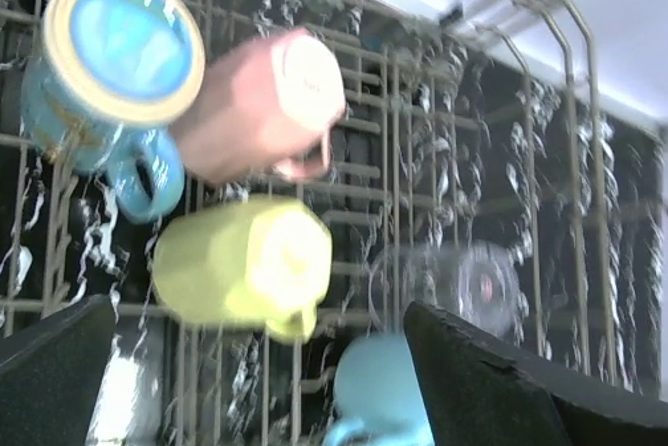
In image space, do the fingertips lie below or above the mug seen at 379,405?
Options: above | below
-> above
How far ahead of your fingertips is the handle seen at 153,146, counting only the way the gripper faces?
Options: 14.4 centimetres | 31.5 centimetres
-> 14.4 centimetres
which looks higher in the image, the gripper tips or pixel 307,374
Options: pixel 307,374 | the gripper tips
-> the gripper tips
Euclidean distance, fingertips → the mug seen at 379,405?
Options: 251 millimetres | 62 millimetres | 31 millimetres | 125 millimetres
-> 251 millimetres
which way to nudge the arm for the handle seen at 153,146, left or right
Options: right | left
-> left
